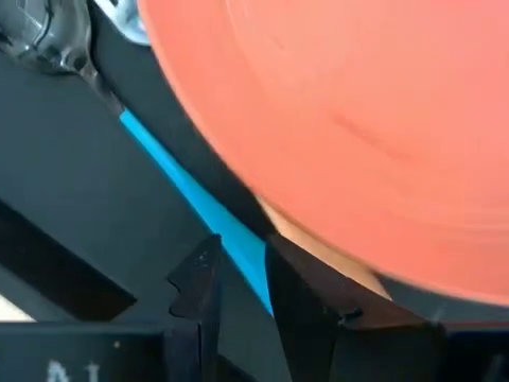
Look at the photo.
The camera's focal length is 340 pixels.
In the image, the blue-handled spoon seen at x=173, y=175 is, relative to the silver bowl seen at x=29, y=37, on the right.
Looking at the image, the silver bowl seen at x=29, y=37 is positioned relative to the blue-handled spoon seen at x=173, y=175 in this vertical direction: up.
